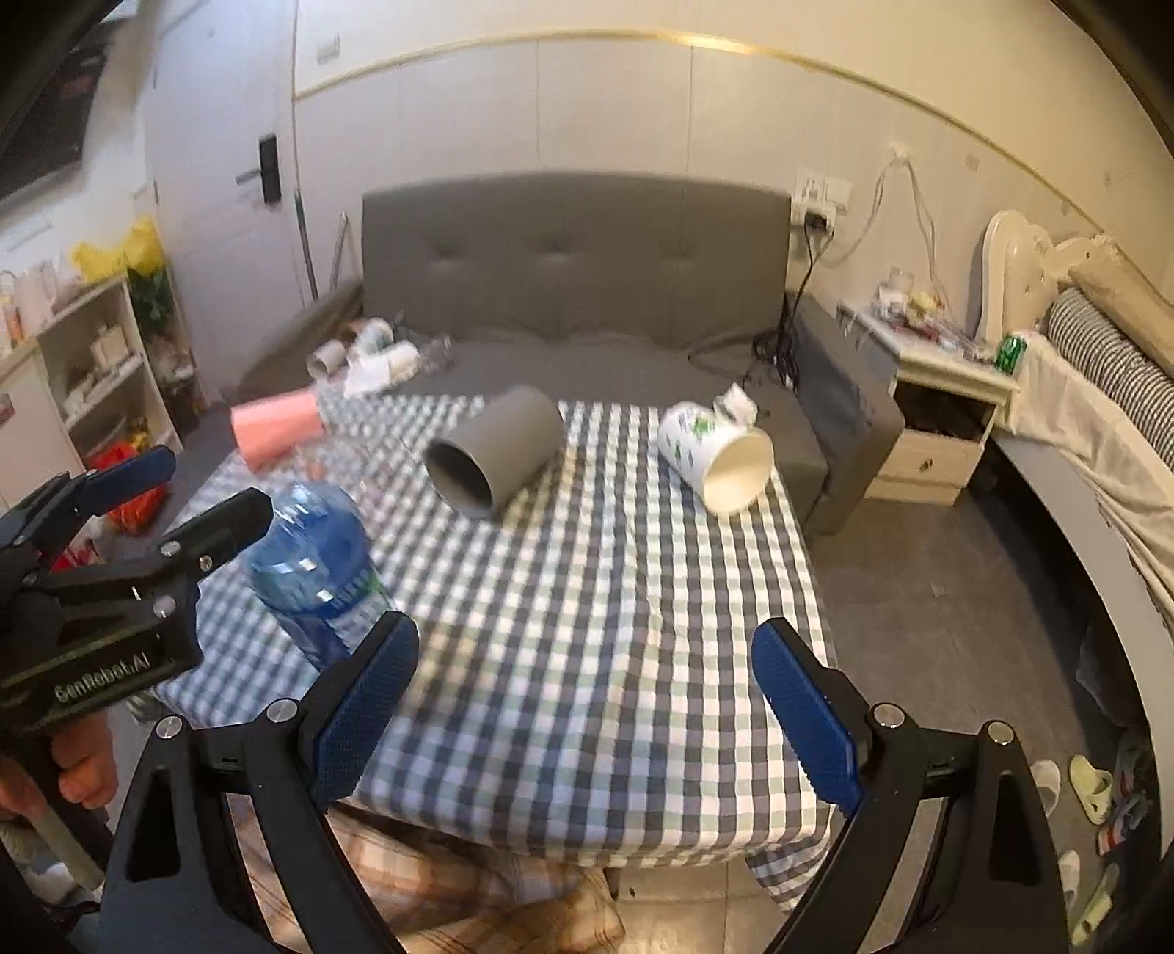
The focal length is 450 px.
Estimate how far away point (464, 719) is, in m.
0.220
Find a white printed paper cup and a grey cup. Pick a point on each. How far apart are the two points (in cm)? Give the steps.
White printed paper cup: pixel (723, 459), depth ≈ 33.9 cm
Grey cup: pixel (491, 455), depth ≈ 30.8 cm
Offset across the image ≈ 17.2 cm
Depth offset = 33.9 − 30.8 = 3.1 cm
Distance = √(offset across the image² + depth offset²) = √(17.2² + 3.1²) = 17.5 cm
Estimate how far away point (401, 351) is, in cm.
97.9
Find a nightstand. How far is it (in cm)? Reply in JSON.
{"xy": [955, 405], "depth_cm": 99.1}
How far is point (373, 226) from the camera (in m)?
1.005
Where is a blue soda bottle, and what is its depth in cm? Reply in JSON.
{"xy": [312, 568], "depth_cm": 17.3}
